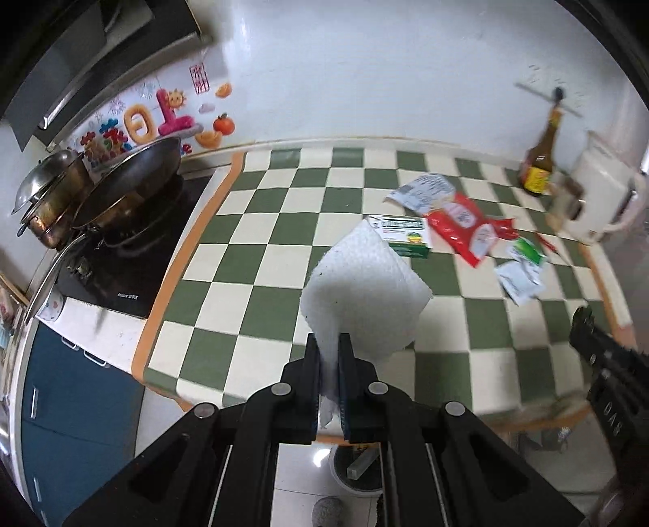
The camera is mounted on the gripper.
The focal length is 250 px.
Estimate how far from the lens the surface at (152,211) is. In centimetres, please. Digits only.
38.9
Let me know the depth of the surface at (291,339). In centimetres, please. Digits only.
30.4
At what distance from the camera does the surface at (427,175) appear (centimetres)? Digits only.
48.8
Which is at less depth: the surface at (250,311) or the surface at (349,356)?
surface at (349,356)
I'd like to know which is nearer the camera: the surface at (277,182) or the surface at (351,278).
surface at (351,278)
In the actual world, the surface at (250,311) is how far from the surface at (427,175) (centimetres)? Digits only.
45.8
